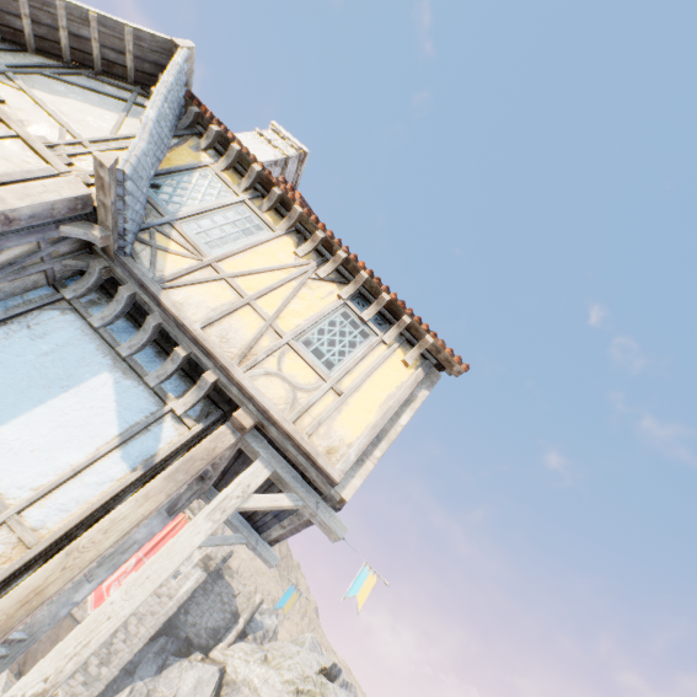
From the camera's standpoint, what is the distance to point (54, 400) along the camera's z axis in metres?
4.45

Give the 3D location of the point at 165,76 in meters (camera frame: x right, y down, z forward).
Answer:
(-2.65, -3.92, 5.86)

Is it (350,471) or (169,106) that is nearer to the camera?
(350,471)

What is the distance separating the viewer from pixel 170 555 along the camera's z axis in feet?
13.1

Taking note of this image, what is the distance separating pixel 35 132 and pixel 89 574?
5.70 meters

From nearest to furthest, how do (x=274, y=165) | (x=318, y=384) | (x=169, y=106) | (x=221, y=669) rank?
(x=318, y=384), (x=169, y=106), (x=274, y=165), (x=221, y=669)

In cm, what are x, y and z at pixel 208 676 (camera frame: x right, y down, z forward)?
(-1142, 2669, 3165)

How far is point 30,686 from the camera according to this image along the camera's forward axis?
3.13m

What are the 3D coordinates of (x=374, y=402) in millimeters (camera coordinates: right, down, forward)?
(372, 799, 5743)

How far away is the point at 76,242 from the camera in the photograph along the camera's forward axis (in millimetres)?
5007

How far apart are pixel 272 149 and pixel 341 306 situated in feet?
23.3

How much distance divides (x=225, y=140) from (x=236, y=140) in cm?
29

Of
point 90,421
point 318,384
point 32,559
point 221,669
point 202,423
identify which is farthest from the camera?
point 221,669

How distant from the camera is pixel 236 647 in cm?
3497

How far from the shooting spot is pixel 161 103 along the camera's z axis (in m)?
5.54

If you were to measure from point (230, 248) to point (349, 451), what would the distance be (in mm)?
3519

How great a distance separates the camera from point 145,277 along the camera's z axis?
508 centimetres

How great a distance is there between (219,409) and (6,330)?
8.22 ft

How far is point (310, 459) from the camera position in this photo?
4823 millimetres

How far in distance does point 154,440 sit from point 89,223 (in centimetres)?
271

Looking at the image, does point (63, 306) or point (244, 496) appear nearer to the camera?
point (244, 496)

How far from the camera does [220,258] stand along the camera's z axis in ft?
19.1
